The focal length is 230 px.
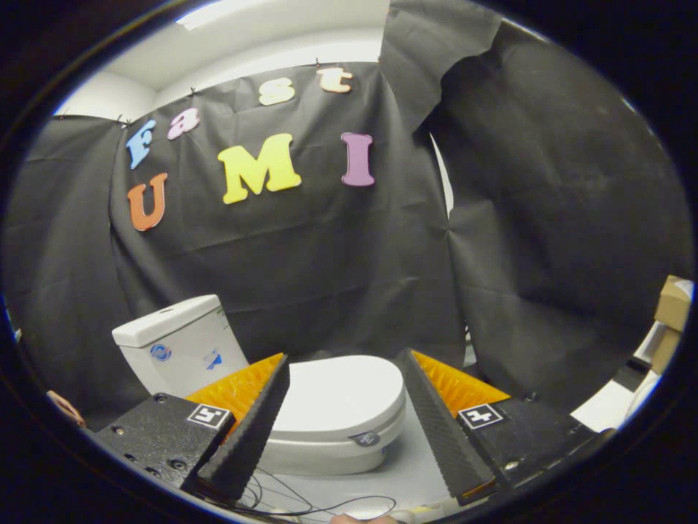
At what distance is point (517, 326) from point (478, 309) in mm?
218

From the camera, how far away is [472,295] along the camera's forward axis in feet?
2.733

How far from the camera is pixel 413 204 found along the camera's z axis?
3.435 feet

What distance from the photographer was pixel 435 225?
1012 mm

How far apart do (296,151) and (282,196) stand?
0.872ft

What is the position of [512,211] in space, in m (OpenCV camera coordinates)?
(0.480, -0.173, 0.547)

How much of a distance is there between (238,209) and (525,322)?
1.292 meters

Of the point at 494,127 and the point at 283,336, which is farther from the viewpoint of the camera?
the point at 283,336

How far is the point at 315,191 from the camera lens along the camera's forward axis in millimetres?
1060

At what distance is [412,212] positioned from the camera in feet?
3.476

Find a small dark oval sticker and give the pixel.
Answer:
(365, 439)

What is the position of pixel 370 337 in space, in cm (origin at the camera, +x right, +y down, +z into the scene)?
(11.9, 47.9, 123.8)

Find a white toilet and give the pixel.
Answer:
[286,393]

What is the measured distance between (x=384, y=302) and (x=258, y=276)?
674mm

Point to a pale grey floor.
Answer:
[410,473]

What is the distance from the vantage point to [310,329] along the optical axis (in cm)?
120.5

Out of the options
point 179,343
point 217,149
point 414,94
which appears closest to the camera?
point 179,343

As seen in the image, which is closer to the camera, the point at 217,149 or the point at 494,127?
the point at 494,127

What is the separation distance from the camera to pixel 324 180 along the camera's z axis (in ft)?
3.456

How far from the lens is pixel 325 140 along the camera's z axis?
1.011 meters
